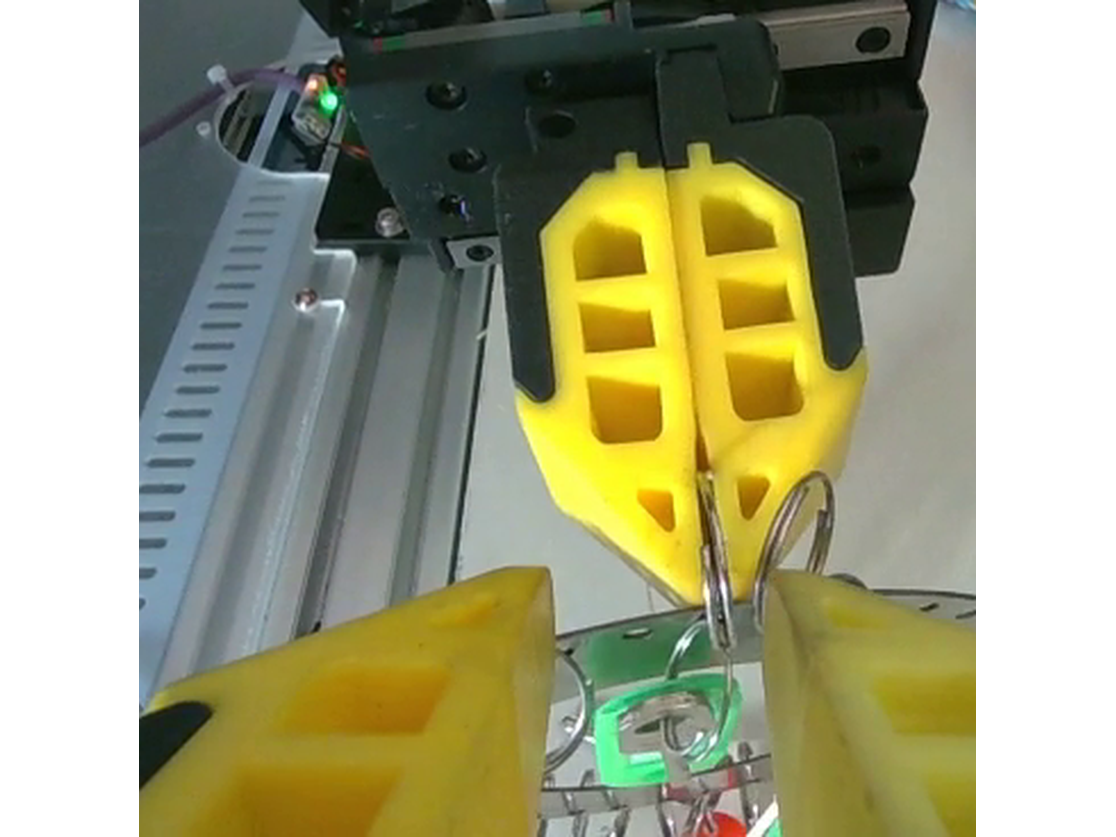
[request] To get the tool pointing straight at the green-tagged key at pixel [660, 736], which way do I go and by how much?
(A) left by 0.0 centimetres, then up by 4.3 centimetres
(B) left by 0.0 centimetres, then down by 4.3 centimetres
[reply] (B) left by 0.0 centimetres, then down by 4.3 centimetres
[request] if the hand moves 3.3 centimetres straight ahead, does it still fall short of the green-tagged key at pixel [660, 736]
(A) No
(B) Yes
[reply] (A) No
